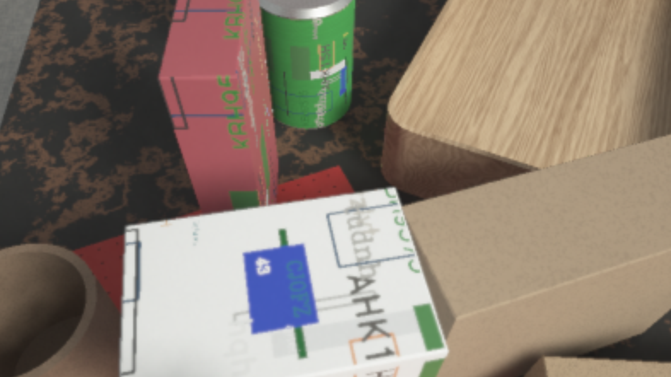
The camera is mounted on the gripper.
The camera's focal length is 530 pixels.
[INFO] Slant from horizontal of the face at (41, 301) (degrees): 89
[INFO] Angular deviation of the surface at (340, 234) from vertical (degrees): 90
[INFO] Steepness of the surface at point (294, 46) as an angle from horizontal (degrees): 90
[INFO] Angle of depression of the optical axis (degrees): 51
